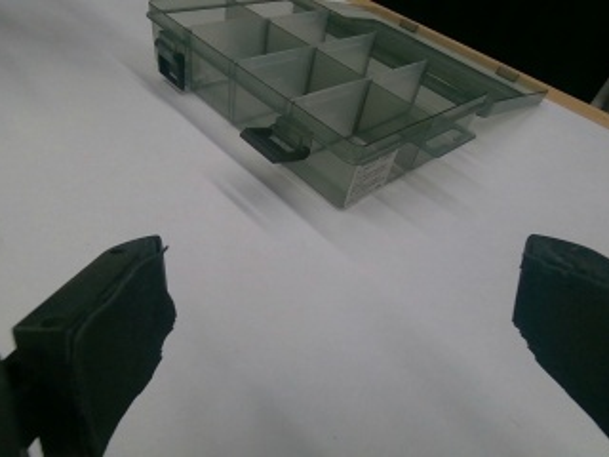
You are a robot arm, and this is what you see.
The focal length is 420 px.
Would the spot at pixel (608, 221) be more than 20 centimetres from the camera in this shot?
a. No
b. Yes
b. Yes

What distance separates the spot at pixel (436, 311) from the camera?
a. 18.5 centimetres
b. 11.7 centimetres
a. 18.5 centimetres

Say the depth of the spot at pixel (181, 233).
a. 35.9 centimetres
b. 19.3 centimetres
b. 19.3 centimetres

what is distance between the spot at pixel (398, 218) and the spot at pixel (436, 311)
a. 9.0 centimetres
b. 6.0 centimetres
b. 6.0 centimetres

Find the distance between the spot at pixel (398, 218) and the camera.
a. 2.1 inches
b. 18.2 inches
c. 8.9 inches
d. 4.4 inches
c. 8.9 inches

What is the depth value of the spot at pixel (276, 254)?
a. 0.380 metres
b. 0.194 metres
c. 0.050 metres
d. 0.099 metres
b. 0.194 metres

